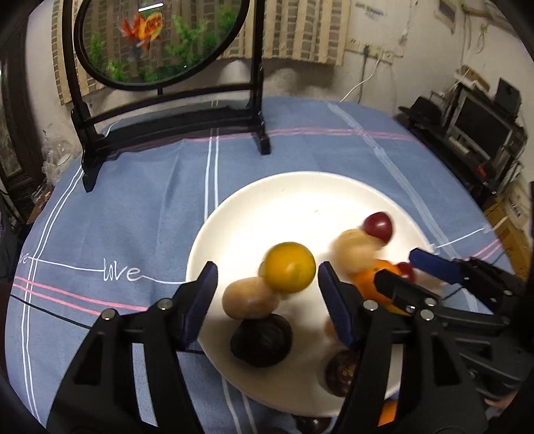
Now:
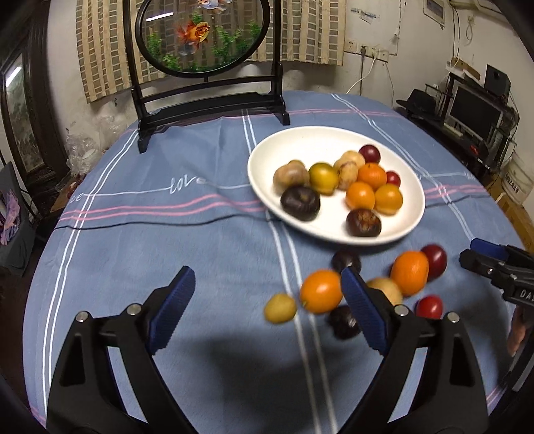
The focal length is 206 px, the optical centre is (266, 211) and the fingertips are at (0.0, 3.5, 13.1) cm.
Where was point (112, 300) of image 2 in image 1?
out of view
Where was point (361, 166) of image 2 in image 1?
[366, 257]
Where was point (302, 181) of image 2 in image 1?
[264, 315]
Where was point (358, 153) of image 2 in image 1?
[363, 231]
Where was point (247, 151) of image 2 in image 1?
[202, 208]
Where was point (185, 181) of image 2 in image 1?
[115, 271]
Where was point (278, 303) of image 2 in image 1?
out of view
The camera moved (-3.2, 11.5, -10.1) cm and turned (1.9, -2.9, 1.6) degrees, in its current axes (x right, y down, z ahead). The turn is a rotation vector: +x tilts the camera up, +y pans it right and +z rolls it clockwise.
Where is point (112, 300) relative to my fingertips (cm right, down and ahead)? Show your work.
Same point in image 1: out of view, so can't triangulate
Depth ≈ 16.0 cm
Right of the camera ≈ -16.7 cm
Down from the camera ≈ 9.7 cm
Offset = (right, down, depth) - fingertips = (-16.7, 9.7, 16.0) - (0.0, 3.5, 13.1) = (-16.7, 6.2, 2.9) cm
Between the fingers? no
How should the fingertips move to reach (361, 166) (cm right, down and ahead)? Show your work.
Same point in image 1: (366, 257)
Lens distortion: too large to triangulate
Depth ≈ 26.0 cm
Right of the camera ≈ 13.2 cm
Down from the camera ≈ -6.3 cm
Offset = (right, down, depth) - fingertips = (13.2, -6.3, 26.0) - (0.0, 3.5, 13.1) = (13.2, -9.8, 12.9) cm
Between the fingers? no
